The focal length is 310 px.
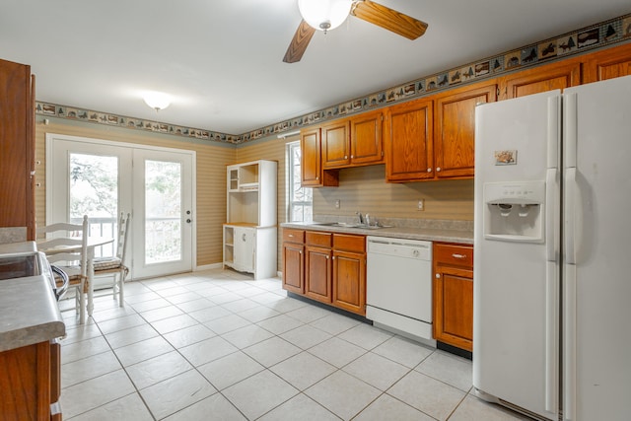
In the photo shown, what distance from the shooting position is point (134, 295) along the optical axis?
13.5 ft

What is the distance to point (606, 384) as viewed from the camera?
1555 millimetres

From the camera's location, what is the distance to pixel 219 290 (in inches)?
171

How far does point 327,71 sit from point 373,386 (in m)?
2.80

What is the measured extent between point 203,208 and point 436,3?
4683mm

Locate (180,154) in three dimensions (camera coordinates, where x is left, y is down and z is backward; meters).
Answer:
(2.26, -0.95, -5.24)

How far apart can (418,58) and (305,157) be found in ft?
6.05

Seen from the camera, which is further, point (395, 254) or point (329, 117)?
point (329, 117)

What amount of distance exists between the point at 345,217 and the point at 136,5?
2987 mm

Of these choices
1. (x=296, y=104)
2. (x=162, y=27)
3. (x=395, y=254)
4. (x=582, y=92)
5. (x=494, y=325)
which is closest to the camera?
(x=582, y=92)

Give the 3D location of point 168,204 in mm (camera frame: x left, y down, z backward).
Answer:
(2438, -98, -5148)

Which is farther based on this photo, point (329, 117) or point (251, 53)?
point (329, 117)

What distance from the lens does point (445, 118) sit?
2.78 metres

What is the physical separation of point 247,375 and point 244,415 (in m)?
0.41

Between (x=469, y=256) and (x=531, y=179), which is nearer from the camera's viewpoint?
(x=531, y=179)

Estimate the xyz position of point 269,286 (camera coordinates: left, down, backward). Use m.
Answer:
(0.67, 1.11, -4.57)

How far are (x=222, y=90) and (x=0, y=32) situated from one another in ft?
5.99

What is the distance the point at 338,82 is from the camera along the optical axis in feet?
11.2

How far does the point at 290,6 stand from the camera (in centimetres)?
210

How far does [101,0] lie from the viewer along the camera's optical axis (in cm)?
204

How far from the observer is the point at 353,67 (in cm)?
304

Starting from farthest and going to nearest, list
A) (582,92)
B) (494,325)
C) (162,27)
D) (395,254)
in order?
(395,254) > (162,27) > (494,325) > (582,92)

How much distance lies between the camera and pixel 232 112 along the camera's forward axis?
4.53 metres
